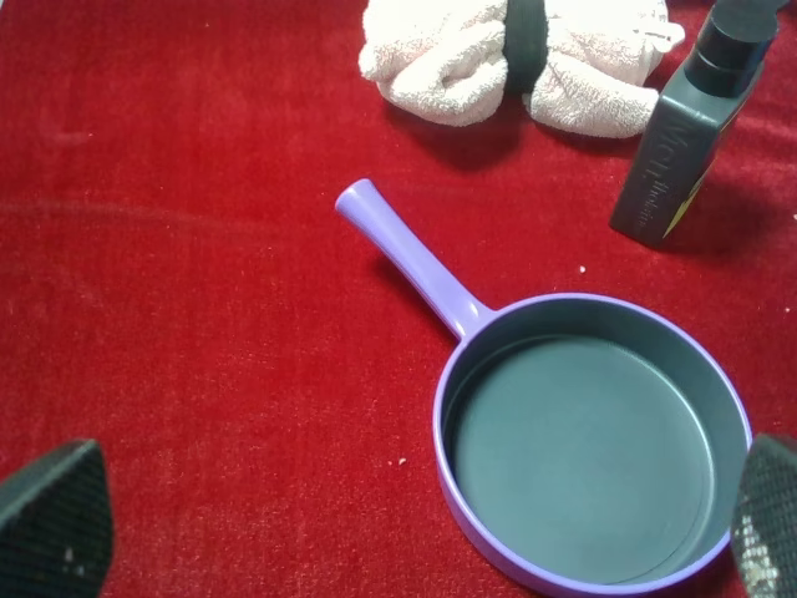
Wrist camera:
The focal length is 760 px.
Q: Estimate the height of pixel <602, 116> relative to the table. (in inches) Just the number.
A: 1.1
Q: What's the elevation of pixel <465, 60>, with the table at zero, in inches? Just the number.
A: 2.3
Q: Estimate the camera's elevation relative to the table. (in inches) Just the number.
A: 14.2
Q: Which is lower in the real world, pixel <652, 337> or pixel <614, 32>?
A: pixel <652, 337>
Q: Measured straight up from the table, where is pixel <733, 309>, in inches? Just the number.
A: 0.0
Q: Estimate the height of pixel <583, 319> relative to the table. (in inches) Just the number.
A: 0.7
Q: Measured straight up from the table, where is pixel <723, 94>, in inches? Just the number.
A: 3.9
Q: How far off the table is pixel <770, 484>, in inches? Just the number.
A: 10.3
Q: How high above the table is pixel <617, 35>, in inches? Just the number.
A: 2.6
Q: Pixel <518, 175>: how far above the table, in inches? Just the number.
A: 0.0
